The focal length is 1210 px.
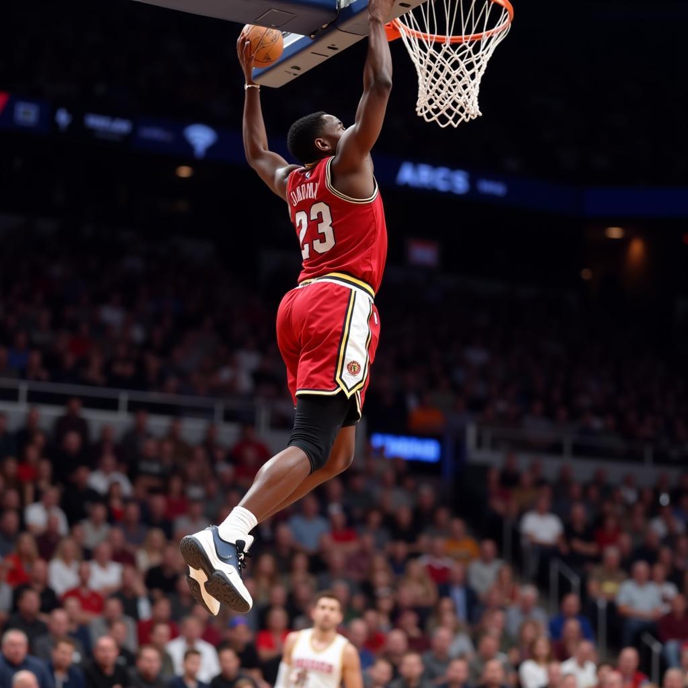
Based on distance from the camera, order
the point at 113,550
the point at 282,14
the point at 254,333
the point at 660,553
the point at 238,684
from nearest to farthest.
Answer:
the point at 282,14
the point at 238,684
the point at 113,550
the point at 660,553
the point at 254,333

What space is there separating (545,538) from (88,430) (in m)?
5.61

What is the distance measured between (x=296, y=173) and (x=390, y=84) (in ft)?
2.24

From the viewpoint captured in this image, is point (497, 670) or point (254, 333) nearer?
point (497, 670)

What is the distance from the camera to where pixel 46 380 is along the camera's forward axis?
46.8ft

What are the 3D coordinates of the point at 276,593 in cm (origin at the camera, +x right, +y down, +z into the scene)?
(-63, 234, 1133)

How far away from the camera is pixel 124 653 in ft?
33.3

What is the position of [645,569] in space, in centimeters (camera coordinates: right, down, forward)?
(340, 254, 1364)

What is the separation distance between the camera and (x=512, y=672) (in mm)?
11609

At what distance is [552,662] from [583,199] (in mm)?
10379

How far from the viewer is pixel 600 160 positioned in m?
20.8

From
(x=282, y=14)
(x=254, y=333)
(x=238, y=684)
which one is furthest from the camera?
(x=254, y=333)

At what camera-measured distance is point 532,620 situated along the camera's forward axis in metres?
12.3

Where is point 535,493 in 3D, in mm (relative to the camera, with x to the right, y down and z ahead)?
(2443, 1910, 15453)

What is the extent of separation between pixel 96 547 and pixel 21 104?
24.4 ft

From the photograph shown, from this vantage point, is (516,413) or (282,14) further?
(516,413)

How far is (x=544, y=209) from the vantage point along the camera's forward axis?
19969 mm

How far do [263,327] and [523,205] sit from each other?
5134 millimetres

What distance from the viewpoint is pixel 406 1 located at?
5160mm

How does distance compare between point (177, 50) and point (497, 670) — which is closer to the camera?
point (497, 670)

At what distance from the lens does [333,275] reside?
5.13 m

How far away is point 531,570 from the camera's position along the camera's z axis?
1481cm

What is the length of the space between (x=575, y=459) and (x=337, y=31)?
506 inches
